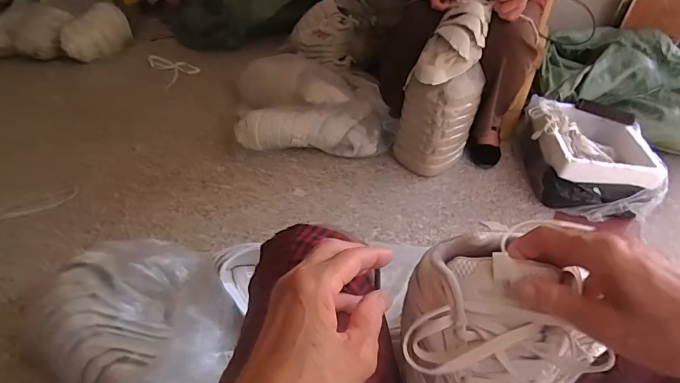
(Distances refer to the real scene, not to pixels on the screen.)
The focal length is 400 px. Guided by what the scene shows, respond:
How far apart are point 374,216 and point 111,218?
65.8 cm

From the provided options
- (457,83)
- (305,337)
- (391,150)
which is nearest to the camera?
(305,337)

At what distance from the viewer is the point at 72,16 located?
5.169ft

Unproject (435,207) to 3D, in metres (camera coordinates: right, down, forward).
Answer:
(0.264, 0.044, 1.115)

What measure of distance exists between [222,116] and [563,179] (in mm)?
1051

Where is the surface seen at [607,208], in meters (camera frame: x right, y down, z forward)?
(0.714, 0.046, 1.079)

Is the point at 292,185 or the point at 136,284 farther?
the point at 292,185

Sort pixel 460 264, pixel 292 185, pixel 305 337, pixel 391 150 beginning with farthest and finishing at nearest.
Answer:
pixel 391 150 → pixel 292 185 → pixel 460 264 → pixel 305 337

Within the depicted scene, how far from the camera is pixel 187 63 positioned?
165.8 centimetres

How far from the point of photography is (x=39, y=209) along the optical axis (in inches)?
40.18

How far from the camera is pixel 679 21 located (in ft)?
4.958

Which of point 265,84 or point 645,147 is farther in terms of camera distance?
point 265,84

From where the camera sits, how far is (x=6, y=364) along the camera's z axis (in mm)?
716

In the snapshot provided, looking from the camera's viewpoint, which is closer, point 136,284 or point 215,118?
point 136,284

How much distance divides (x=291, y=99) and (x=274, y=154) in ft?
0.675

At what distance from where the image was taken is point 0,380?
0.689 m

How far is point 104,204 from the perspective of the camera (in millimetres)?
1030

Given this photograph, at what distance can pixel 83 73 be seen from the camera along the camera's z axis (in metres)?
1.562

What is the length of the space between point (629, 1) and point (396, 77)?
1.095 meters

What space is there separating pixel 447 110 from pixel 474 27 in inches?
8.23

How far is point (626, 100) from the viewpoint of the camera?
4.155 feet

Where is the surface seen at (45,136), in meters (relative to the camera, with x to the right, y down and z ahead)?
(-0.928, -0.174, 1.275)

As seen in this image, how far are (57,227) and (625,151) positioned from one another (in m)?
1.494
